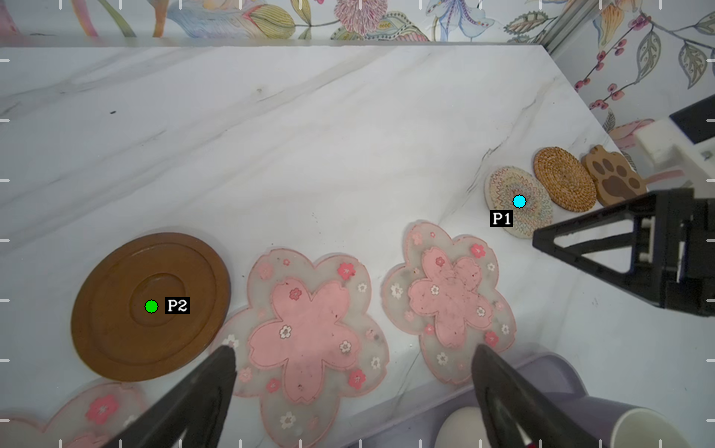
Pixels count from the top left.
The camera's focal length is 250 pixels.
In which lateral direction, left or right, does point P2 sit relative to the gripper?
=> Left
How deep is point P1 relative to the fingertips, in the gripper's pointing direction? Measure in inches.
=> 10.0 inches
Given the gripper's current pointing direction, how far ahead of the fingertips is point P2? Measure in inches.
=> 3.8 inches
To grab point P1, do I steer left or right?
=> Right
